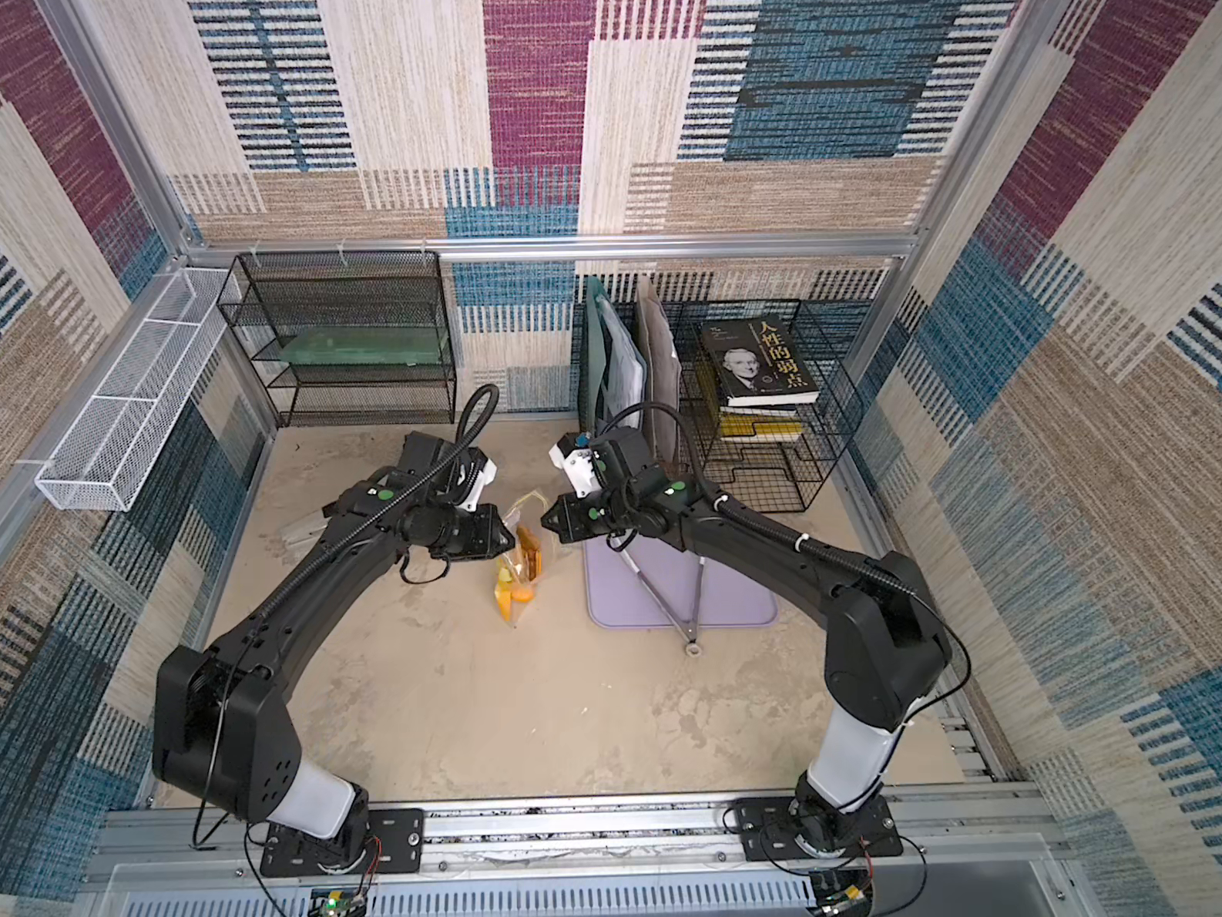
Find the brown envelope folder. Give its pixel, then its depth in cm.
(659, 383), 102.4 cm
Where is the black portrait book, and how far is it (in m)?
(757, 363), 0.996 m
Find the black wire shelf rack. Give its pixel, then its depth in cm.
(336, 338), 98.8 cm
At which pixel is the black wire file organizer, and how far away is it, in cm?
(783, 386), 95.4 cm
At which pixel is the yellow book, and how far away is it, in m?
(752, 424), 0.923 m
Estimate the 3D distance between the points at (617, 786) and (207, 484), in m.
0.833
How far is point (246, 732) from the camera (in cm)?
41.9
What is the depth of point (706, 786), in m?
0.795
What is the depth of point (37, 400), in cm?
67.9
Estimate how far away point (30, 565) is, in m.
0.667
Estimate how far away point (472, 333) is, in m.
1.119
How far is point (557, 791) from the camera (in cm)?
79.1
